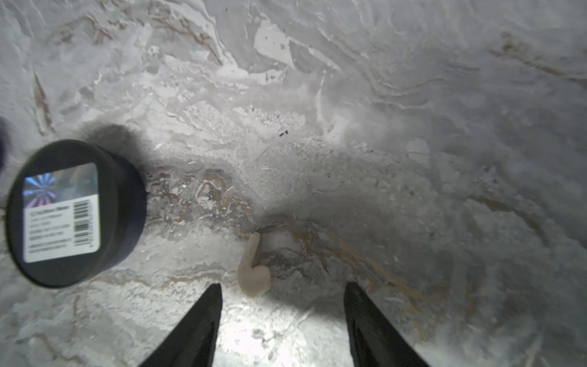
Prompt: Identify the one closer to the camera: the spot at pixel <223, 103> or the spot at pixel <433, 232>.
Response: spot at pixel <433, 232>

Prompt: Can you tell how much farther the camera is from the spot at pixel <116, 87> than from the spot at pixel <448, 27> in centimetres?
Response: 2.9

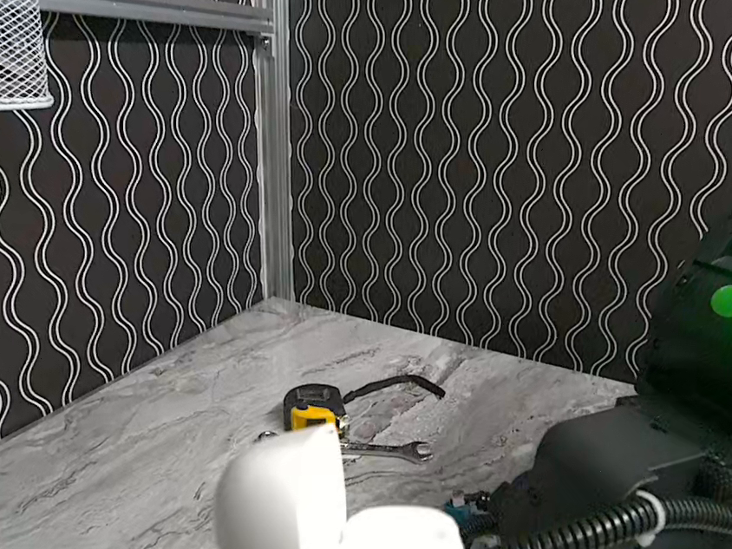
Prompt: Identify the one closer to the camera: the spot at pixel <302, 70> or the spot at pixel <707, 416>.
Response: spot at pixel <707, 416>

Prompt: Can you tell how much farther the camera is from the spot at pixel <229, 28> than from the spot at pixel <90, 309> in centimetres?
Response: 11.9

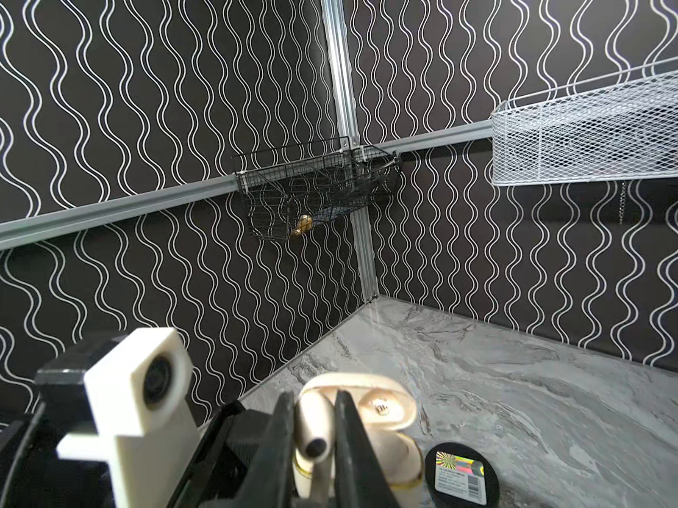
Prompt: Identify the one closer to the camera: the spot at pixel <496, 490> or the spot at pixel <484, 52>.
Response: spot at pixel <496, 490>

